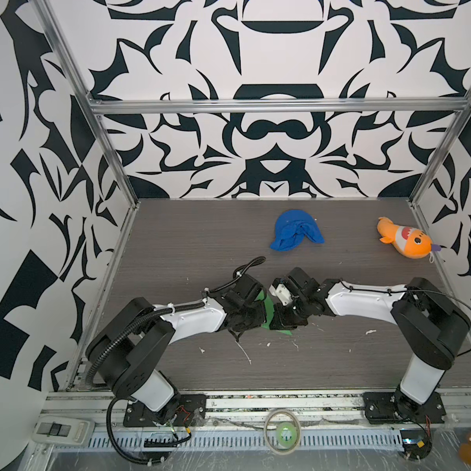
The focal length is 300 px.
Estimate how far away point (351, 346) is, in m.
0.861
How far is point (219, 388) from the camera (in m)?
0.792
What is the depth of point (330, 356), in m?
0.852
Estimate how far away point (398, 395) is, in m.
0.676
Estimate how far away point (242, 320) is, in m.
0.757
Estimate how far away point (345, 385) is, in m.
0.801
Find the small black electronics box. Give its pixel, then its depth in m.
(413, 440), 0.734 m
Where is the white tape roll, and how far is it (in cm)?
(266, 421), 71.8 cm
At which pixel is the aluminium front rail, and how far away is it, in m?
(329, 408), 0.767 m
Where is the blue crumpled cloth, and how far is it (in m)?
(290, 229), 1.068 m
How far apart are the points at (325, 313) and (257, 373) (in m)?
0.288
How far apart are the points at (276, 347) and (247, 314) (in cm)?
17.0
